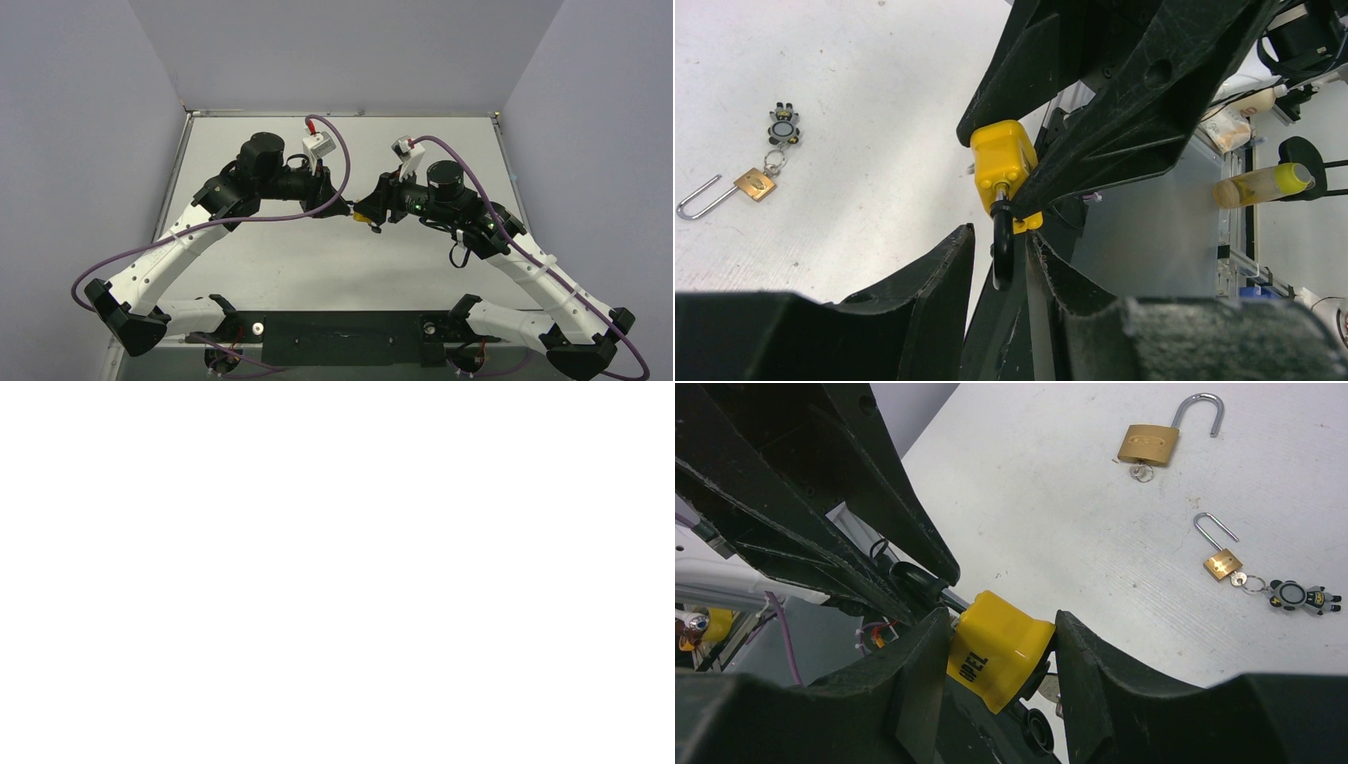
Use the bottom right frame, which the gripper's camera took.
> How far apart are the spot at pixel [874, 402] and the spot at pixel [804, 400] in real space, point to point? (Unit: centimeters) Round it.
~3 centimeters
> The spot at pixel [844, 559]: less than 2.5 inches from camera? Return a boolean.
false
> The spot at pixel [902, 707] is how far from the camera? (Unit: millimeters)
~77 millimeters
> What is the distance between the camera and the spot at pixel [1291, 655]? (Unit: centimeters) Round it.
~34 centimeters
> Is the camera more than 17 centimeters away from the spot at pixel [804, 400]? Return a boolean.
false
